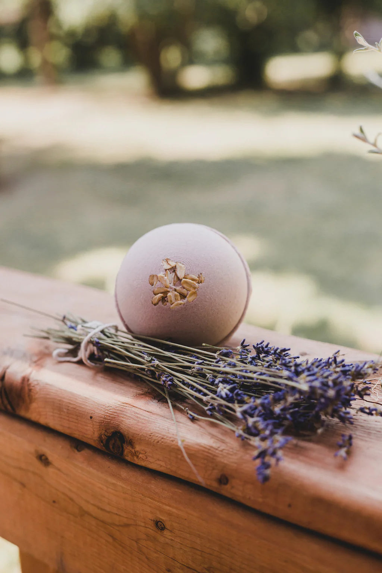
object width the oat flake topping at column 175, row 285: 1.0 inches.
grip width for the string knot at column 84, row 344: 0.9 inches.
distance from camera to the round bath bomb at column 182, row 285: 15.2 inches.
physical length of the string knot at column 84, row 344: 1.4 inches.
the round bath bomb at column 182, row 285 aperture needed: 2.7 inches.
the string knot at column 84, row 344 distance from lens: 15.8 inches.
